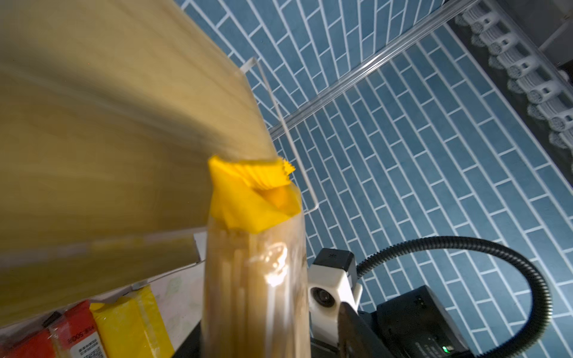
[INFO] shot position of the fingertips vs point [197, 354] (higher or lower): Higher
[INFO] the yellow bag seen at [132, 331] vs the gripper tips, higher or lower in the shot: Lower
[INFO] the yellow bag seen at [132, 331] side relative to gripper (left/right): Left
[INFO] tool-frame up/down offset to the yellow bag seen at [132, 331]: Down 23.6 centimeters
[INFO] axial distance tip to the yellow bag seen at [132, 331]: 12.6 centimeters
